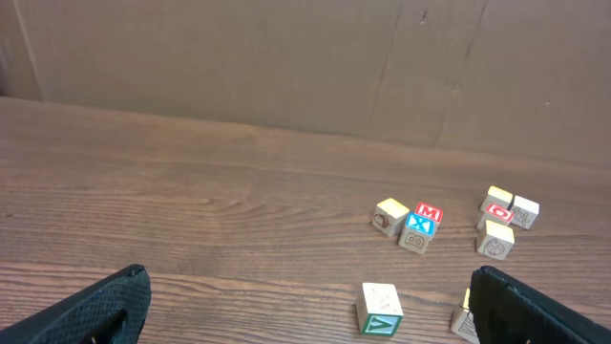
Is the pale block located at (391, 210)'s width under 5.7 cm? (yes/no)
Yes
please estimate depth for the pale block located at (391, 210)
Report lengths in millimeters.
368 mm
